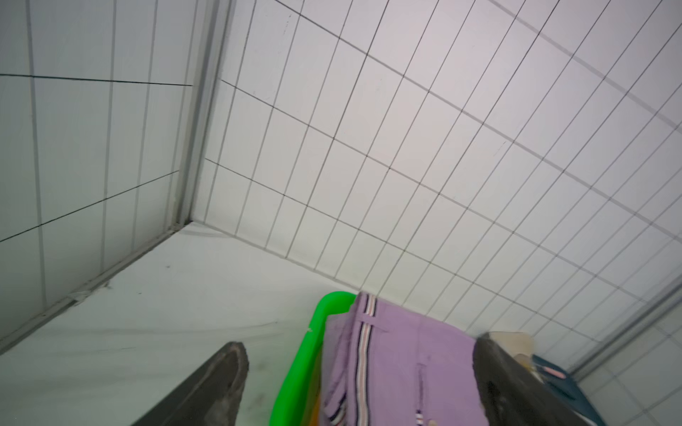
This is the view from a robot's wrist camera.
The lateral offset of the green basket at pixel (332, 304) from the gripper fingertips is 21 mm left.
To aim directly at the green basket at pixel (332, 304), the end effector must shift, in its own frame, down.
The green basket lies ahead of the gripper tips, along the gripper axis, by 247 mm.
